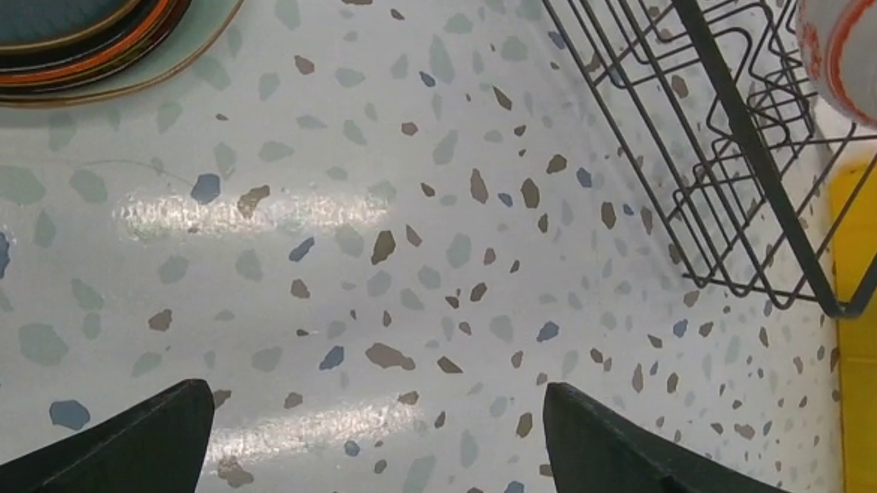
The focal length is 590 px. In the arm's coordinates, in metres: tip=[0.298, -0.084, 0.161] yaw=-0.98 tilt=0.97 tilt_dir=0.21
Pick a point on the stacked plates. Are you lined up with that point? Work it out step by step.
Stacked plates: at (56, 8)
Where the gripper would land, going straight down: (239, 355)
Error right in the image ~ -0.076 m
Error up in the image ~ 0.126 m
Image right, in the arm's axes = (cos(yaw), sin(yaw)) = (cos(-0.98), sin(-0.98)) = (0.557, -0.830)
Image up, in the arm's axes = (-sin(yaw), cos(yaw)) = (0.830, 0.557)
Move = error right * image right + error up * image up = -0.076 * (0.557, -0.830) + 0.126 * (0.830, 0.557) = (0.062, 0.133) m
Target = tip + move = (0.298, -0.084) + (0.062, 0.133) = (0.360, 0.049) m
Distance to move = sqrt(0.062**2 + 0.133**2) = 0.147 m
Lined up (within 0.02 m)? 0.147 >= 0.02, so no
